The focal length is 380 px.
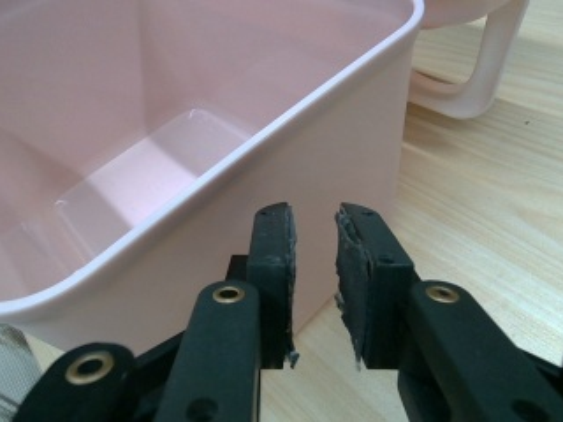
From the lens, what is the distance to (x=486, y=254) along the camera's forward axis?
0.201m

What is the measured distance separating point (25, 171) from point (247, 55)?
0.166 metres

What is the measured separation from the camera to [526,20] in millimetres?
325

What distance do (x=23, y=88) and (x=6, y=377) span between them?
0.218 metres

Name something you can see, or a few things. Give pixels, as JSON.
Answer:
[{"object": "box wall", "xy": [331, 80]}]

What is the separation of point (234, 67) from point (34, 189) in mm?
160

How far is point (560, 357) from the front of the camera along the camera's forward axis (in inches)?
6.50

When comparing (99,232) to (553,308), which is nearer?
(553,308)

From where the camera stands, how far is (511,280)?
0.190 m

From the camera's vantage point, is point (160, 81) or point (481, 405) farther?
point (160, 81)

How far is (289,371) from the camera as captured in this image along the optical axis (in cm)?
18.1

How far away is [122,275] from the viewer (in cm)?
7.1

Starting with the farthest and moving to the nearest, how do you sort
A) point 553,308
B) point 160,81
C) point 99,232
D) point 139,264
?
point 160,81, point 99,232, point 553,308, point 139,264

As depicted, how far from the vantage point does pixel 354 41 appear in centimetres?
17.3

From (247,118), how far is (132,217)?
10.8 cm

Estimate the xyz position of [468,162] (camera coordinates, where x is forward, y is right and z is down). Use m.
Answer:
(0.240, 0.118, -0.031)

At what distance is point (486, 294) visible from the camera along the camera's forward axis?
7.38 inches

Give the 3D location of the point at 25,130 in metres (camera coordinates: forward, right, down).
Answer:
(0.245, -0.165, -0.052)
